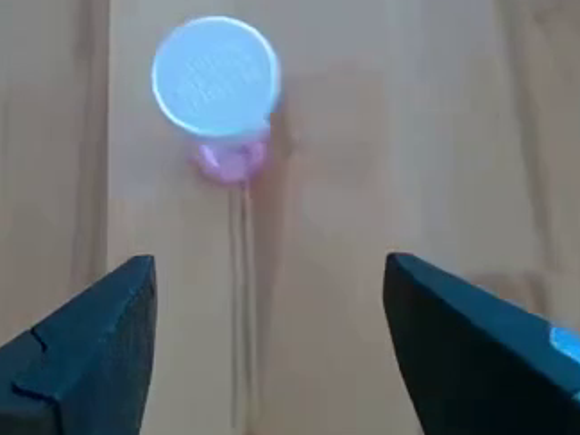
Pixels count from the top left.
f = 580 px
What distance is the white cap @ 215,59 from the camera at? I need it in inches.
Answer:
4.6 in.
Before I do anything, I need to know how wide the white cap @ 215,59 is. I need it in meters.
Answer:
0.026 m.
